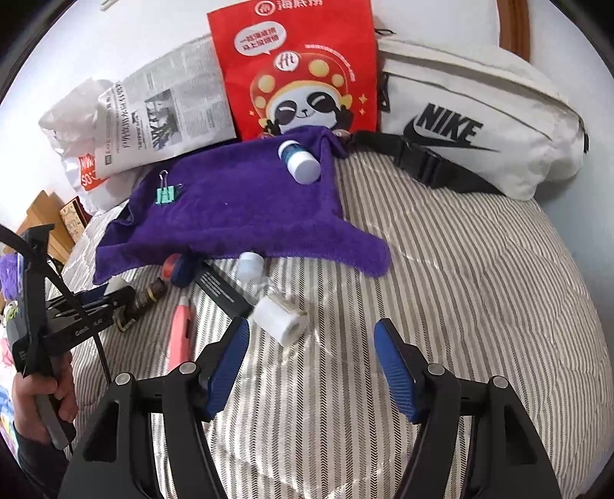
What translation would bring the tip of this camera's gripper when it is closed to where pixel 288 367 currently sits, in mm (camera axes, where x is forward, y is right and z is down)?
(30, -18, 42)

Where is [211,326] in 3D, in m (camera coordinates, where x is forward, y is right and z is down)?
(0.187, -0.088, 0.057)

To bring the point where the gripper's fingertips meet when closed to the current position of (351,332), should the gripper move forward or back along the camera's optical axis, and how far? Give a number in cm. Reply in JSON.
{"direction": "forward", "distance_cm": 4.0}

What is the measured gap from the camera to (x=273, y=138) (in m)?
0.324

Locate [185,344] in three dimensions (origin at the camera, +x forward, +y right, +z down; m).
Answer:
(0.169, -0.107, 0.071)

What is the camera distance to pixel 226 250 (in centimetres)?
21.7

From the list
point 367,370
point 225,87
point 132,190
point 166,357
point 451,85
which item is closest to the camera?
point 367,370

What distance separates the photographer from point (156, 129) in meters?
0.297

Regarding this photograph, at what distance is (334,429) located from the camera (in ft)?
0.414

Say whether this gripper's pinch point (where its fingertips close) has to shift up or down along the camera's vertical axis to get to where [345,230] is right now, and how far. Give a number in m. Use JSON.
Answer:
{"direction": "up", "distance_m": 0.061}

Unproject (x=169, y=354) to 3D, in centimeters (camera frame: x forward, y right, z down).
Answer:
(17.2, -12.9, 8.5)

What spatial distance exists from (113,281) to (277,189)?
9.30 inches

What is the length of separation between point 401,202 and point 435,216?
43 mm

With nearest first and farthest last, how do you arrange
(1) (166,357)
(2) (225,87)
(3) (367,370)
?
(3) (367,370) → (1) (166,357) → (2) (225,87)

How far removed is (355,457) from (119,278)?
0.294 meters

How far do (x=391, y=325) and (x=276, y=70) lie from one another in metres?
0.350

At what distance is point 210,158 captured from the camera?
1.117ft

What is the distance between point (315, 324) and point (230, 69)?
36.3cm

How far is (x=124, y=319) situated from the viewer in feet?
0.622

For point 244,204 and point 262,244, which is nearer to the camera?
point 262,244

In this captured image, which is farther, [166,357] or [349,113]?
[349,113]

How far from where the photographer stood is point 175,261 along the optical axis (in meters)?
0.212

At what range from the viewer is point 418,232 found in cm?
22.1

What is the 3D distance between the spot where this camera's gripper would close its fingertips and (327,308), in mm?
57

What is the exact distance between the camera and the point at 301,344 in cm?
16.9

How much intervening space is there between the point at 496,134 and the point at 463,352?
25.7 centimetres

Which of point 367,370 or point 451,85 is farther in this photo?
point 451,85
